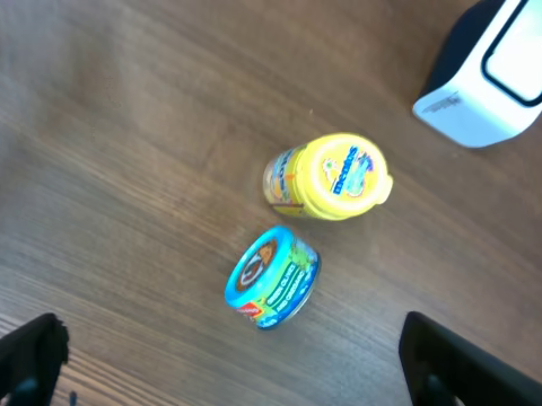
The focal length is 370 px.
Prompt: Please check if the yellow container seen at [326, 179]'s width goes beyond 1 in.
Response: yes

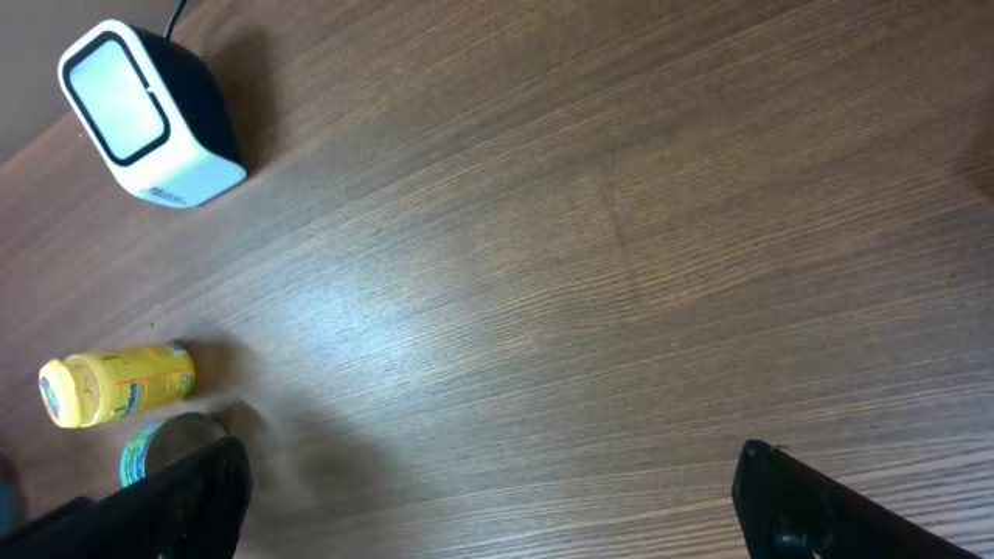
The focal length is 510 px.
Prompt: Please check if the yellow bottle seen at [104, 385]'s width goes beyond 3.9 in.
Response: no

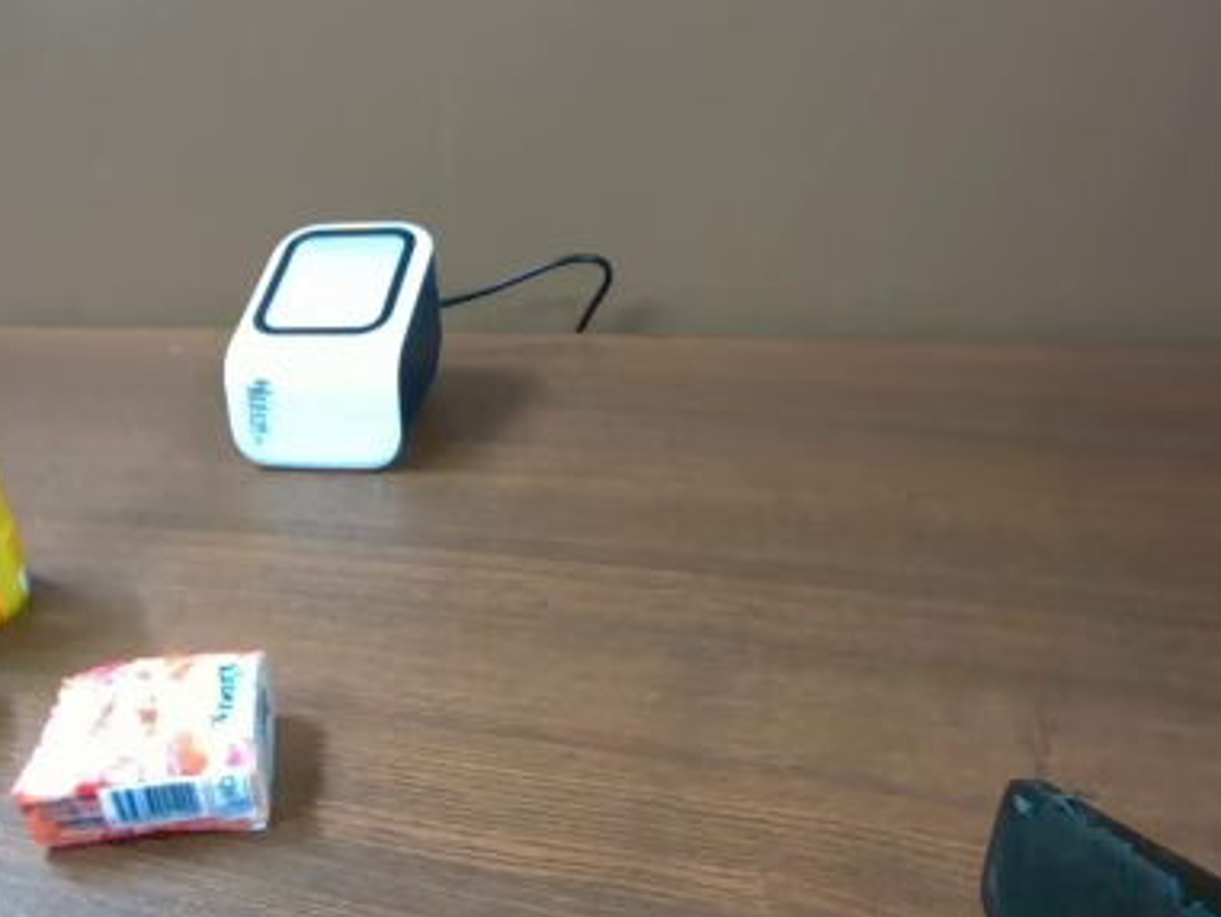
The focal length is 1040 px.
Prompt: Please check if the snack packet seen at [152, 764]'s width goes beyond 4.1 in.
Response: no

